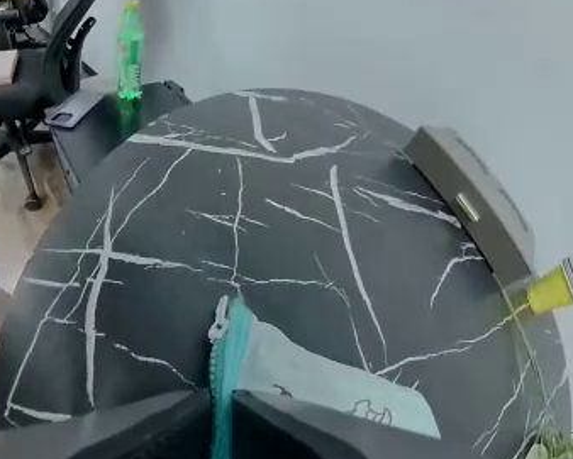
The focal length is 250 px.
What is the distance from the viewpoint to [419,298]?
0.216 m

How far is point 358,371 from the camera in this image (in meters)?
0.128

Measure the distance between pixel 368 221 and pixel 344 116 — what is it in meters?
0.196

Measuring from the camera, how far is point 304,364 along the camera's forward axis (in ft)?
0.401

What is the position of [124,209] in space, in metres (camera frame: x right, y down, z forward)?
(-0.103, -0.016, 0.145)

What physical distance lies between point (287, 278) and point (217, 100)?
0.210 m

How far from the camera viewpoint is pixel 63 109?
0.458 m

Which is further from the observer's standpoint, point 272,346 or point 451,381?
point 451,381

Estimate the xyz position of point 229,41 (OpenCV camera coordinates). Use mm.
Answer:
(-138, -561, 677)

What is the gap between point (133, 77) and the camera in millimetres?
526

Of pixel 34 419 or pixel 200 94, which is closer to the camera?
pixel 34 419

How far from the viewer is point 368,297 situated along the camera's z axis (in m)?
0.190

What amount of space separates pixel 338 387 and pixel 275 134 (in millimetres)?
231

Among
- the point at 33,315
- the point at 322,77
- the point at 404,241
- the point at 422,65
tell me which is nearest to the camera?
the point at 33,315

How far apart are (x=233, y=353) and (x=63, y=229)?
0.416 feet

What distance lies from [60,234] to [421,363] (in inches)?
10.61

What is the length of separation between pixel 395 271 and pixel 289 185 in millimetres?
118

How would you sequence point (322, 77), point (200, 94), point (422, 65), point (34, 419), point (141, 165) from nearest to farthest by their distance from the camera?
point (34, 419) → point (141, 165) → point (422, 65) → point (322, 77) → point (200, 94)

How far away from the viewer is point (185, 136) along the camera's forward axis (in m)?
0.208

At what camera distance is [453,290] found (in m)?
0.249

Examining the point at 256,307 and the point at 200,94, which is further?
the point at 200,94

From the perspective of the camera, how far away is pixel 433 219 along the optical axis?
30.7 centimetres

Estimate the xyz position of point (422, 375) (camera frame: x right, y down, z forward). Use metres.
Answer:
(0.110, 0.105, 0.173)
